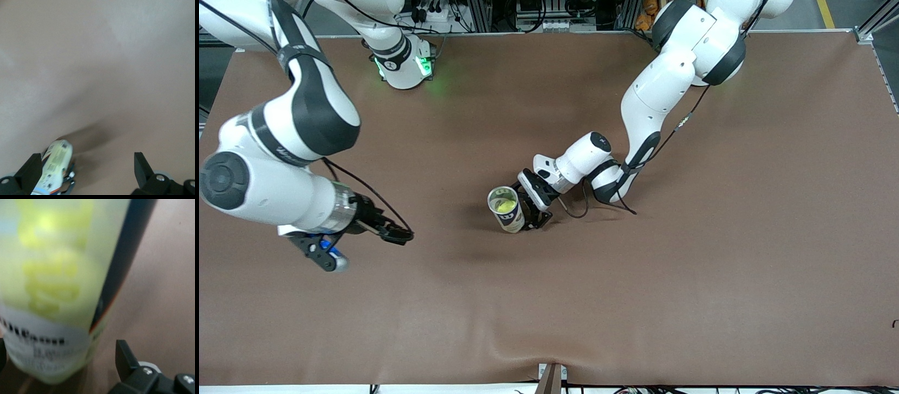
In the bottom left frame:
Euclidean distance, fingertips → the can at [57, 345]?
Around 0.070 m to the can at [57, 345].
